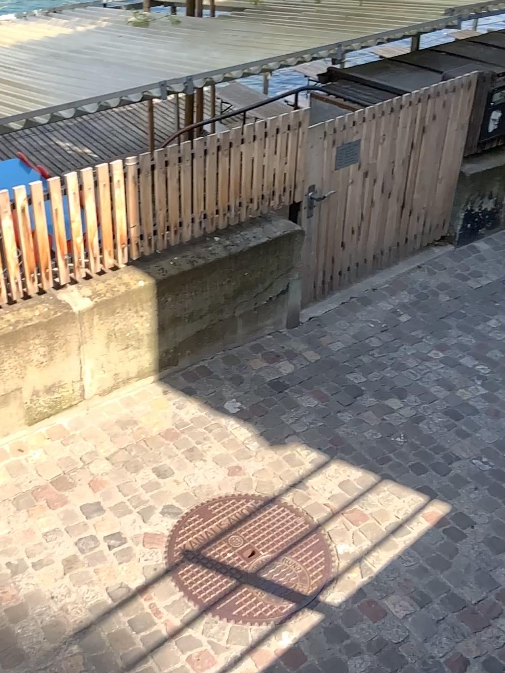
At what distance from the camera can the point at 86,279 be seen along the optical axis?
3961 mm

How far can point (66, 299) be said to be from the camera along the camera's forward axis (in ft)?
12.7

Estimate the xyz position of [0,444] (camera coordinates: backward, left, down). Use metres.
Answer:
(-4.00, 1.23, 0.53)

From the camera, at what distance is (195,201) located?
169 inches

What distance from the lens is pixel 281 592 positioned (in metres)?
3.42

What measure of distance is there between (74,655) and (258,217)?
249 cm

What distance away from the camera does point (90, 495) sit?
381 centimetres

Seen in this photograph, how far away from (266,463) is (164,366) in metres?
0.88

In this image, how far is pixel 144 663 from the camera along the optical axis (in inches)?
122

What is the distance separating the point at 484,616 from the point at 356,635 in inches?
21.4

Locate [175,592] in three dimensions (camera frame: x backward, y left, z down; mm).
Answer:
(-3369, 311, 1045)

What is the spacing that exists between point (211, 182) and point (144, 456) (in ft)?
4.73

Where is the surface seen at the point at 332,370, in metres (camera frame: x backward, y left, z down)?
(-4.81, -0.46, 0.19)

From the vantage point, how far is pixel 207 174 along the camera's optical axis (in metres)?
4.27

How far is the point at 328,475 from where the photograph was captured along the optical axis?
4.05 m

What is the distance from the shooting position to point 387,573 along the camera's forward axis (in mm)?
3554
